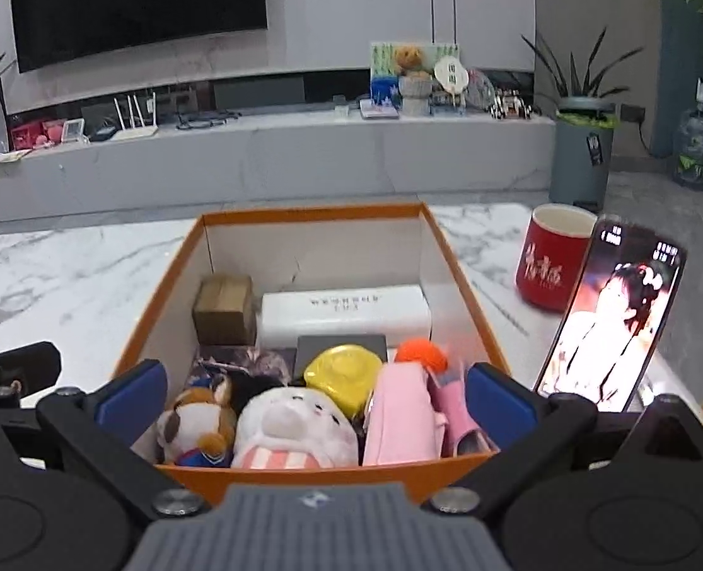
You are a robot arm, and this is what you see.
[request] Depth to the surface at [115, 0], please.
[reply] Maybe 152.8 cm.
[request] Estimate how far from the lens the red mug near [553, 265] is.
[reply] The camera is 43.9 cm from the red mug near [553, 265].
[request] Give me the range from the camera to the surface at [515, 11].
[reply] Maybe 175.4 cm.
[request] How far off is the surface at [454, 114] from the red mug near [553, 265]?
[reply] roughly 156.2 cm
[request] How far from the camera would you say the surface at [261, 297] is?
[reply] I'd say 47.3 cm.
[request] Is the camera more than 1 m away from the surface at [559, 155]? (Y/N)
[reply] Y.
